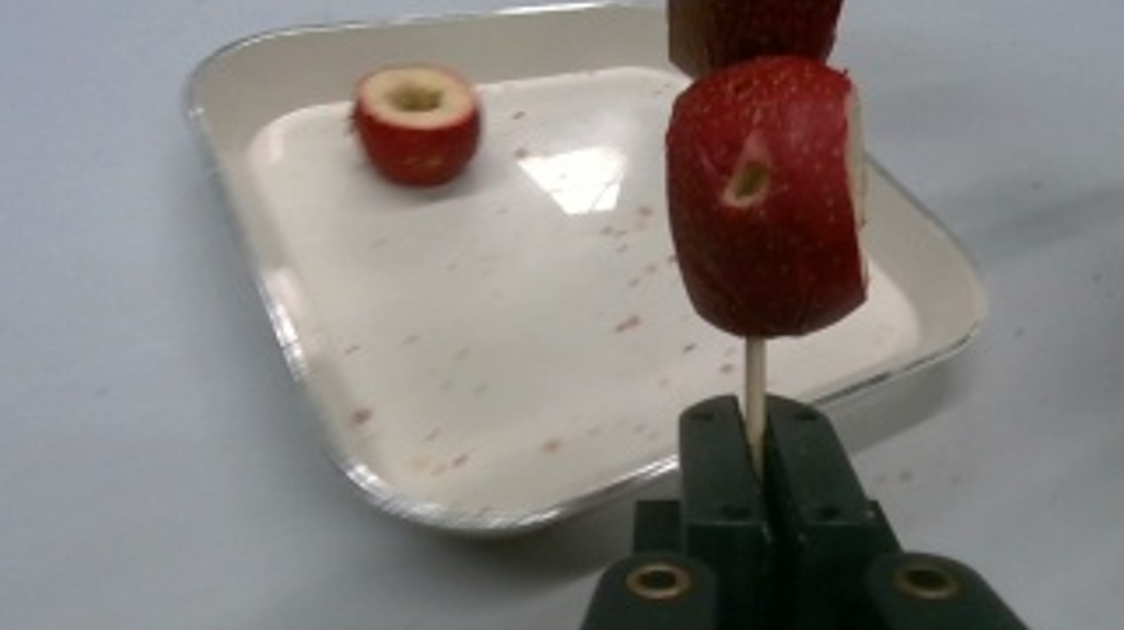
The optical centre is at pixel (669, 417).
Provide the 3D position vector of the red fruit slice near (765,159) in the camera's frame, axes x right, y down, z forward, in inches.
(0.4, -1.0, 3.0)
